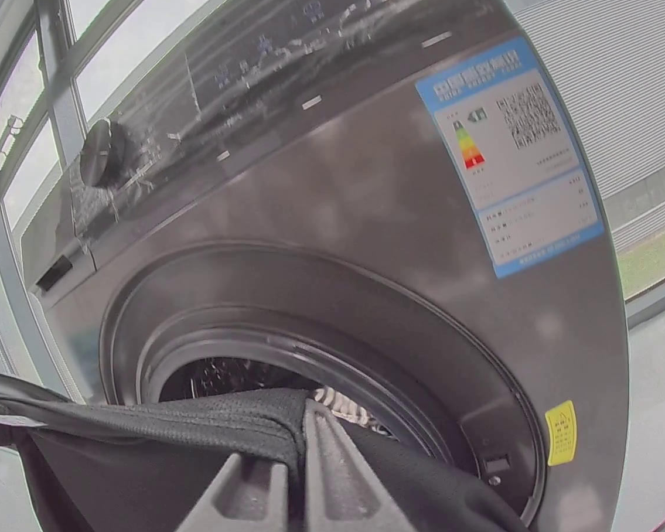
- Measured from the camera, is the surface at (137, 176) farther than the surface at (297, 145)? Return a boolean.
= true
- Identify whichever of the surface at (33, 47) and the surface at (262, 216) lies farther from the camera.
= surface at (33, 47)
- In this picture, how far from the camera is the surface at (372, 362) (cm)?
= 19.8
- At what distance from the camera does the surface at (334, 128) appear (cm)?
= 15.6
